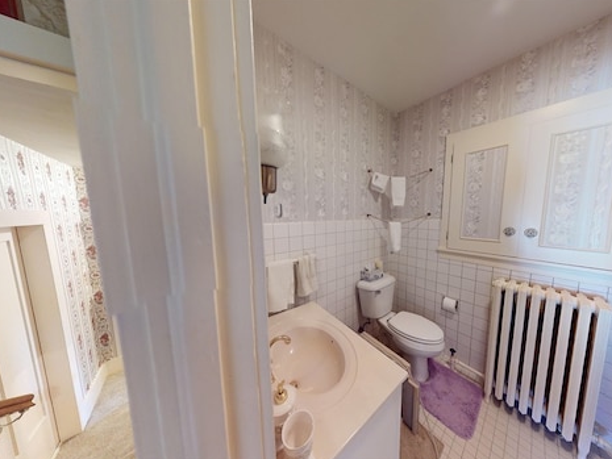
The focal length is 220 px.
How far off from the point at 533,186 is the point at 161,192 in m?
1.60

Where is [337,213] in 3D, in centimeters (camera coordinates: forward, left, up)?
(149, -27, 11)

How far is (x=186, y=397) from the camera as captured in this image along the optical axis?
266mm

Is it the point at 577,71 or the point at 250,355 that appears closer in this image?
the point at 250,355

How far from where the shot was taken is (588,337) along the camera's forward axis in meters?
0.81

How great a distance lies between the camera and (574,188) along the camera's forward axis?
85 cm

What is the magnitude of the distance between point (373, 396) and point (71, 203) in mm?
2024

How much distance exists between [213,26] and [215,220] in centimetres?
19

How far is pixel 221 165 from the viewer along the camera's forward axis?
10.2 inches

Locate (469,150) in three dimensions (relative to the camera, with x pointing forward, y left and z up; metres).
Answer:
(1.24, -1.09, 0.52)

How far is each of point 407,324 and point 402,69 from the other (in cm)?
165

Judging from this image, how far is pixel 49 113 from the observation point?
471 millimetres

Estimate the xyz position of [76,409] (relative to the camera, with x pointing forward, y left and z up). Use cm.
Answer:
(150, 120, -100)

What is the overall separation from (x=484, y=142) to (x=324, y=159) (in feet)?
3.32

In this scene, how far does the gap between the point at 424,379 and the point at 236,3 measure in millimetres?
1950

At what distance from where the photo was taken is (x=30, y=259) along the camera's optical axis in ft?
4.61

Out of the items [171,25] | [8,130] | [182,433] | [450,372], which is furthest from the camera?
[450,372]

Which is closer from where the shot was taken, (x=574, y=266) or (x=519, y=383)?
(x=574, y=266)

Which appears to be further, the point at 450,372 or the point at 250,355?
the point at 450,372

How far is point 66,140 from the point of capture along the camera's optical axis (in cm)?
65

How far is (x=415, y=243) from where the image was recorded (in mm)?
1573

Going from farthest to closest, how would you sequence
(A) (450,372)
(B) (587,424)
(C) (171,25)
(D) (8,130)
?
1. (A) (450,372)
2. (B) (587,424)
3. (D) (8,130)
4. (C) (171,25)

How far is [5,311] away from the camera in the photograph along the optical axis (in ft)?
4.02
